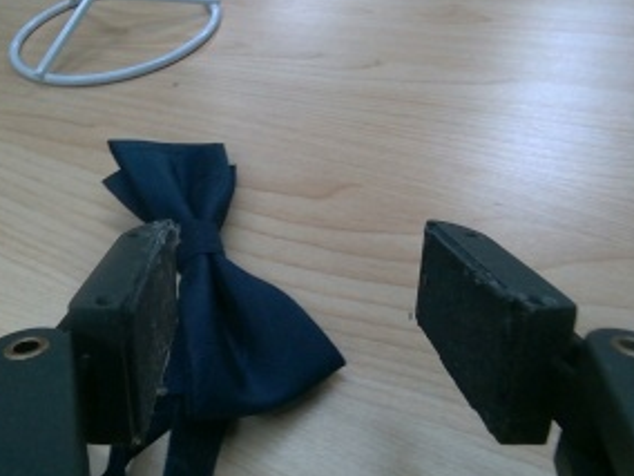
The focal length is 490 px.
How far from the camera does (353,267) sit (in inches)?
6.82

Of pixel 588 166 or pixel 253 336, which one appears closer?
pixel 253 336

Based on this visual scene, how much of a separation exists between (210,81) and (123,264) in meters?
0.200

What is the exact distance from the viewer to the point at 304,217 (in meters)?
0.189

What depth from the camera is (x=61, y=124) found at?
235 millimetres

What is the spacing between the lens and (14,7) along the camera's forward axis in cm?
33.8

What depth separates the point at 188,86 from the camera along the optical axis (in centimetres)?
25.4

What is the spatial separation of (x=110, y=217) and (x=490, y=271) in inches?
6.18

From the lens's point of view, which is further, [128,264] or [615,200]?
[615,200]

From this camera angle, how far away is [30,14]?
32.8cm

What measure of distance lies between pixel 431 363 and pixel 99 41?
277mm

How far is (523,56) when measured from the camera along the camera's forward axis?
0.260m

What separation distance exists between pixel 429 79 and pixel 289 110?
0.238 ft

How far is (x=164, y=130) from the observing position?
0.228 m

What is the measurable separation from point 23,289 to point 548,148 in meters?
0.216

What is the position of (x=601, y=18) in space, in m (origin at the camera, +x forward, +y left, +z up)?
(0.283, -0.155, 0.120)

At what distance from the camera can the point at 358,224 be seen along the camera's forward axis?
0.611 feet

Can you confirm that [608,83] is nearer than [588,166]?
No

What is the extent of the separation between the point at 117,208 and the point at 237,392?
115mm

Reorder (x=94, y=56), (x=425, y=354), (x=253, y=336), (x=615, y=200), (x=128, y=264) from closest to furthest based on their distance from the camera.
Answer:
(x=128, y=264)
(x=253, y=336)
(x=425, y=354)
(x=615, y=200)
(x=94, y=56)

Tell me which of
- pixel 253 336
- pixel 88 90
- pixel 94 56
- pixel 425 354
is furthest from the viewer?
pixel 94 56

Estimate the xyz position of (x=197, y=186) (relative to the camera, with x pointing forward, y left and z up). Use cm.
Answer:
(18.5, 4.7, 2.0)

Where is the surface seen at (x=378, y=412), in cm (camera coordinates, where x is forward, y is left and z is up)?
(14.0, -1.7, -4.9)
